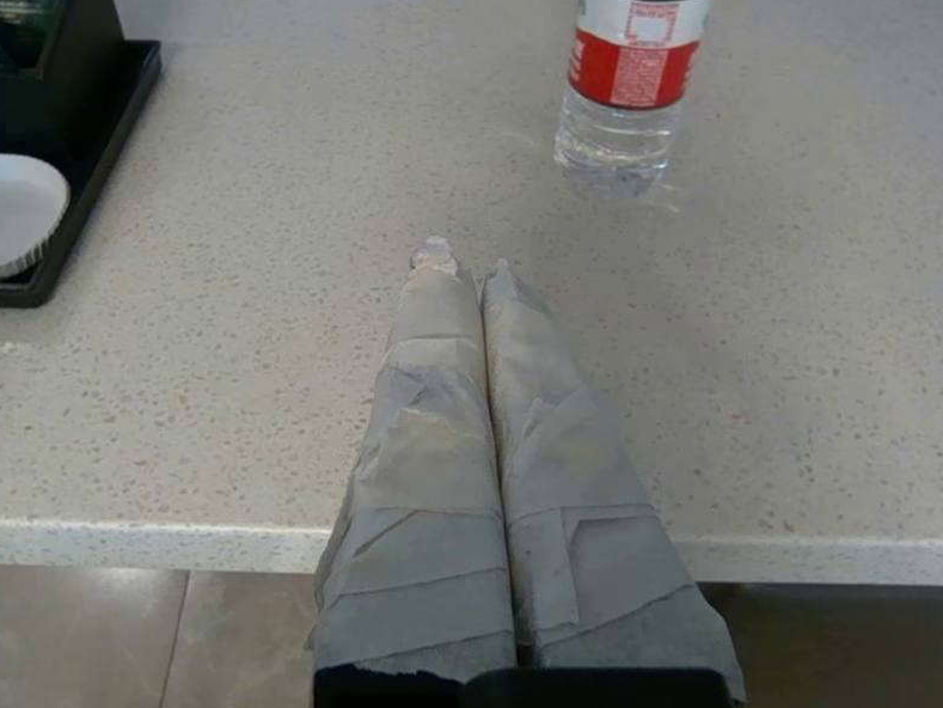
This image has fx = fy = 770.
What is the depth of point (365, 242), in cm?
42.1
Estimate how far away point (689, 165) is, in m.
0.463
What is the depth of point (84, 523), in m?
0.315
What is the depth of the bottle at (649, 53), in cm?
39.5
